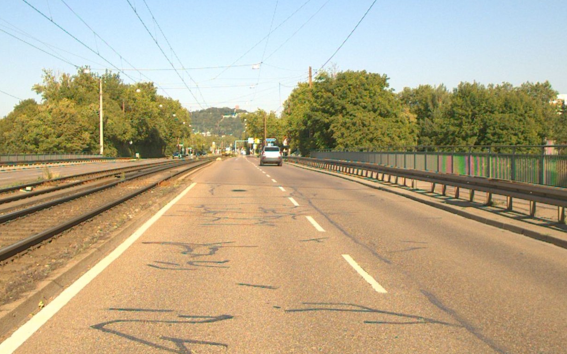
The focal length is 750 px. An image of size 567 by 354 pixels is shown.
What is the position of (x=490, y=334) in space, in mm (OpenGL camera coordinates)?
(1748, -1268, -6496)

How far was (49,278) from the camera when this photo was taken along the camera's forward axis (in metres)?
7.98

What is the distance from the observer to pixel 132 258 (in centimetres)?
1042

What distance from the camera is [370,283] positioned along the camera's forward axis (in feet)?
28.4

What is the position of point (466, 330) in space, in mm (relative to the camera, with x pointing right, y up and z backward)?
(1535, -1226, -6433)

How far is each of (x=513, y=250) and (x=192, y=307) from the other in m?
6.14

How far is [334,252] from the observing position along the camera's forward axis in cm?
1125

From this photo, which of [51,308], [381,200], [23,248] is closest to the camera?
[51,308]

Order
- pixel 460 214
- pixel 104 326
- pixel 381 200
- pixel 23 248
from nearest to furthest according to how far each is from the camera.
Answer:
pixel 104 326 < pixel 23 248 < pixel 460 214 < pixel 381 200

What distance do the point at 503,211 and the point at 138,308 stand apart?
1114 cm

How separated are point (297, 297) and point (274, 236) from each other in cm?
530

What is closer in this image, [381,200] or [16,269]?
[16,269]

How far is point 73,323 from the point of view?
21.4 feet

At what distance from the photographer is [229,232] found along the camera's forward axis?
13792 mm

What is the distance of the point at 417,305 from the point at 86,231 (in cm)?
706

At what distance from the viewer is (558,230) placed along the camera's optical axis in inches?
527

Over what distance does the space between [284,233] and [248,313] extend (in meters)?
6.61

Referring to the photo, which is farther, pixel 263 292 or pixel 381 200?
pixel 381 200

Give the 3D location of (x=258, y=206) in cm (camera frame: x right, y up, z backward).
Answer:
(-65, -72, -1943)

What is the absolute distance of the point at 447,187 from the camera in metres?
22.6

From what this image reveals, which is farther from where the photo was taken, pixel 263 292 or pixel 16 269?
pixel 16 269

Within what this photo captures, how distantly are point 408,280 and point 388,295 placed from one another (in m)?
1.01

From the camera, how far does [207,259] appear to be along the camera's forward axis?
411 inches
